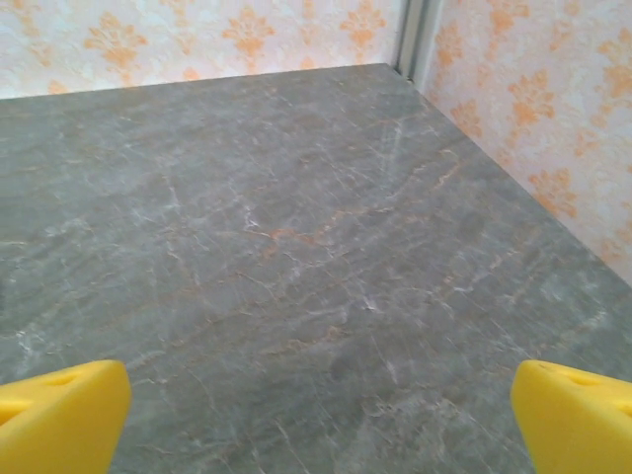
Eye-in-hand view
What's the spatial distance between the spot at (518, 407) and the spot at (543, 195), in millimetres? 334 millimetres.
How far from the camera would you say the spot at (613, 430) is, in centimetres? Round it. 6 centimetres.
